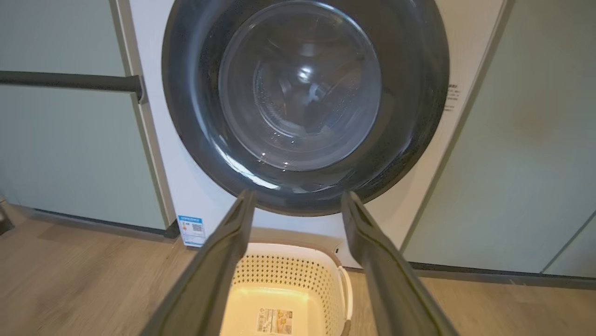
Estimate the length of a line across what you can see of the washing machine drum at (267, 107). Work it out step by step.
Actual size ≈ 47.6 cm
Edge pixels: (168, 107), (443, 107)
Size in pixels = 443 - 168 = 275 px
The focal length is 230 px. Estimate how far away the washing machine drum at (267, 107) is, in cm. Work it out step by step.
Distance from the camera = focal length × actual size / size in pixels = 230 × 47.6 / 275 = 39.8 cm
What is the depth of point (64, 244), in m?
0.698
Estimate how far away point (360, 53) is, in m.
0.373
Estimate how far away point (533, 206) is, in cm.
49.3
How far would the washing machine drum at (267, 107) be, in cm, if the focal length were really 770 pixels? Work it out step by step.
Distance from the camera = focal length × actual size / size in pixels = 770 × 47.6 / 275 = 133.3 cm
